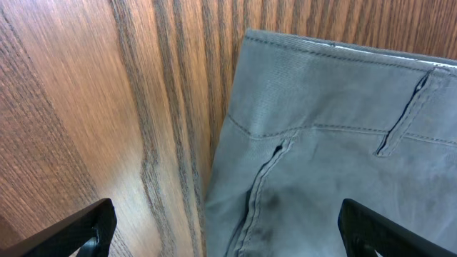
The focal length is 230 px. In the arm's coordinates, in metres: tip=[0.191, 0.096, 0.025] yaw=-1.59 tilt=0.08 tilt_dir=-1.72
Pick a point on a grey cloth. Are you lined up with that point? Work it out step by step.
Grey cloth: at (338, 133)
Spot straight below the gripper: (222, 157)
Error right in the picture ≈ 0.066 m
Error up in the picture ≈ 0.013 m
Picture right, in the arm's axes = (cos(yaw), sin(yaw)) = (cos(-1.59), sin(-1.59)) = (-0.019, -1.000)
Picture up, in the arm's axes = (-sin(yaw), cos(yaw)) = (1.000, -0.019)
Move = error right · picture right + error up · picture up = 0.066 · (-0.019, -1.000) + 0.013 · (1.000, -0.019) = (0.012, -0.066) m
New position = tip + move = (0.191, 0.096) + (0.012, -0.066) = (0.203, 0.030) m
Length of the move = √(0.012² + (-0.066)²) = 0.067 m
Lined up (within 0.02 m)? 0.067 ≥ 0.02, so no
